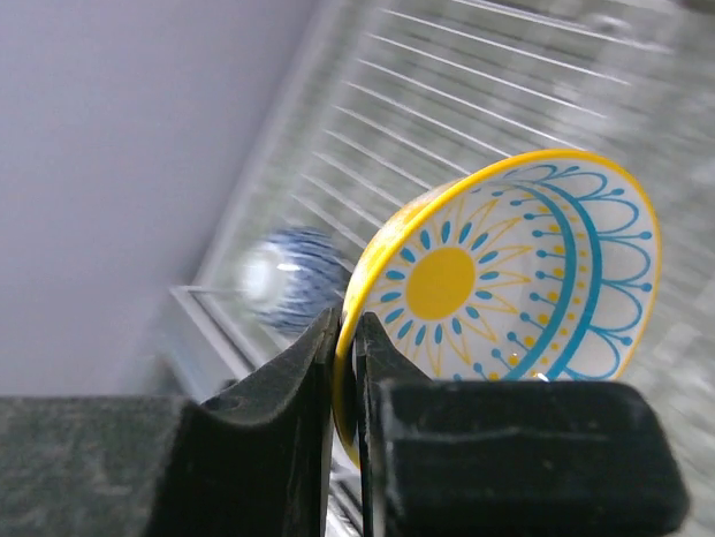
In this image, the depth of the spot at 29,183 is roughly 49cm.
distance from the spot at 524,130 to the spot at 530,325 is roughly 27cm
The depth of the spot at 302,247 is 44cm.
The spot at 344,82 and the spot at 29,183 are 37cm apart.
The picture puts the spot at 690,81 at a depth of 33cm.
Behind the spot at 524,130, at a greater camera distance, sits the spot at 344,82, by 13cm.
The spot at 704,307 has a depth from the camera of 31cm.
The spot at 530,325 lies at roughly 18cm from the camera.
